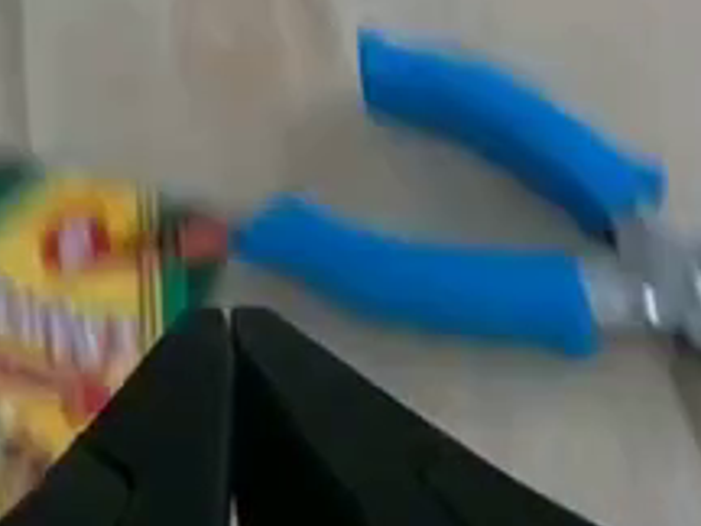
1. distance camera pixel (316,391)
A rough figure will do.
9 centimeters
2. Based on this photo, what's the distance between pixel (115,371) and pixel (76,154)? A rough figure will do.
7 centimeters
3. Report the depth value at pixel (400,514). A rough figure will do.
7 centimeters
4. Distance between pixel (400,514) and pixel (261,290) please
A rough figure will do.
18 centimeters
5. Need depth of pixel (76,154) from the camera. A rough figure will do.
27 centimeters
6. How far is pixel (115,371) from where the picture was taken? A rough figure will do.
23 centimeters
